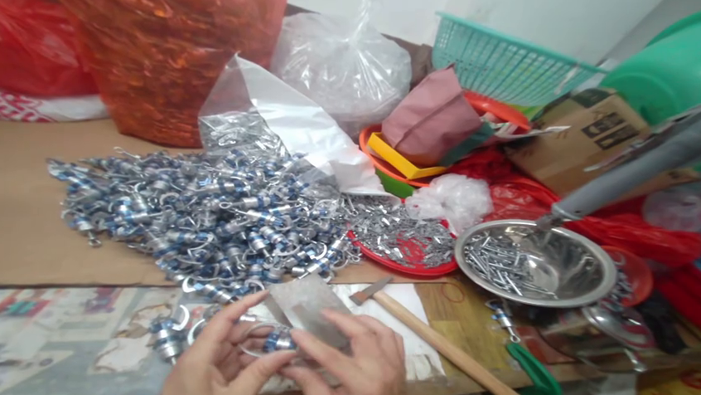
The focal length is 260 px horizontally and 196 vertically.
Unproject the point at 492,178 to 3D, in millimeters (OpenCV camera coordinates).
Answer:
(299, -48, 571)

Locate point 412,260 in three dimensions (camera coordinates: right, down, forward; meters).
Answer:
(0.105, 0.141, 0.424)

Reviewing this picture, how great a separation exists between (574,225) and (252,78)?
65.4 centimetres

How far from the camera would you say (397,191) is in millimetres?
775

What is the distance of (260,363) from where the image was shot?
17.1cm

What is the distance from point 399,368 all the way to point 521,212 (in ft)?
1.501

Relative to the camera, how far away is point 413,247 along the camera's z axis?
1.492 feet

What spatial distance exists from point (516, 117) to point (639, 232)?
34.3 centimetres

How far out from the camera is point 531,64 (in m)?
0.410

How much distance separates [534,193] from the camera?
20.98 inches

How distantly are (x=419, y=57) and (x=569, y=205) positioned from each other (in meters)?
0.630

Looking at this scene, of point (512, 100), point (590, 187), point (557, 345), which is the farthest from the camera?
point (512, 100)

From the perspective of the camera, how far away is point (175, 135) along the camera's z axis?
0.505m

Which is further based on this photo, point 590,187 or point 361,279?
point 361,279

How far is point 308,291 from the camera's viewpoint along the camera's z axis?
10.77 inches

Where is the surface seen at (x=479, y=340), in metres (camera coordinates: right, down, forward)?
(0.179, 0.263, 0.327)

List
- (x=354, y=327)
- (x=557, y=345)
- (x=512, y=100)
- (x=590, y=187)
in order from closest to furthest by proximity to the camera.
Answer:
(x=354, y=327)
(x=590, y=187)
(x=557, y=345)
(x=512, y=100)

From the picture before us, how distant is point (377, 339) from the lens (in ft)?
0.649

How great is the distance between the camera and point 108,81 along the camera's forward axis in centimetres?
43.2

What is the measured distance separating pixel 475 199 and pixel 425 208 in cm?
9.6

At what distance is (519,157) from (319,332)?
1.755ft

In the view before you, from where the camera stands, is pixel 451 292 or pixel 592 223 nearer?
pixel 451 292
